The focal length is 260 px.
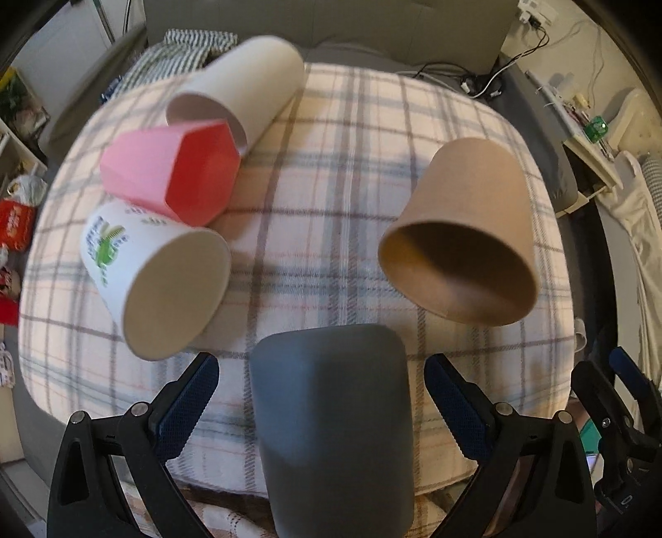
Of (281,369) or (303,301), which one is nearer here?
(281,369)

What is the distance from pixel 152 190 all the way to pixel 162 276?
1.96 inches

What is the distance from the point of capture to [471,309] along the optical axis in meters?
0.144

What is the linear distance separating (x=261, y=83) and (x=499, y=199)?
156 mm

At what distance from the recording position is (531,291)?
8.8cm

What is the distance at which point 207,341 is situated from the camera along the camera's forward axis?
141 millimetres

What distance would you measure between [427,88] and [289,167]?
0.703 ft

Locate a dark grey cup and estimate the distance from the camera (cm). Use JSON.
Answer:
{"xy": [335, 426], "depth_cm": 7.8}

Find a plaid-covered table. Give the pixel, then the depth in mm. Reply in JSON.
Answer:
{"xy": [331, 174], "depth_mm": 174}

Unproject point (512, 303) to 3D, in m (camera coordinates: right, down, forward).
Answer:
(0.105, 0.011, 0.112)

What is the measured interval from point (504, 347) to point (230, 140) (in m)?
0.242

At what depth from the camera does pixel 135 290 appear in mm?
78

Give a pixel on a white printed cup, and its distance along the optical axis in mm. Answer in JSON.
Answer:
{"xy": [152, 272], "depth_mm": 84}

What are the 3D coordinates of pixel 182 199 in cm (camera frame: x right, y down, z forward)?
(-7.4, -4.5, 11.5)

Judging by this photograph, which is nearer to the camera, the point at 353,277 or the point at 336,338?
the point at 336,338

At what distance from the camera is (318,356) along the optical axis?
8.4 cm

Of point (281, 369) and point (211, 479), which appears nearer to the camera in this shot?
point (281, 369)

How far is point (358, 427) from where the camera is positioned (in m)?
0.078

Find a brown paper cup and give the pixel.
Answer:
(463, 231)

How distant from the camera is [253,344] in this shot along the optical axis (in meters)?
0.143

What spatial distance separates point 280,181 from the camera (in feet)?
0.555

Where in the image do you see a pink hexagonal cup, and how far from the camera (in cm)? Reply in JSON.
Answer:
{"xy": [173, 174], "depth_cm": 10.1}

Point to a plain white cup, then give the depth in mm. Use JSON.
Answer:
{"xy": [240, 91], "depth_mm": 115}
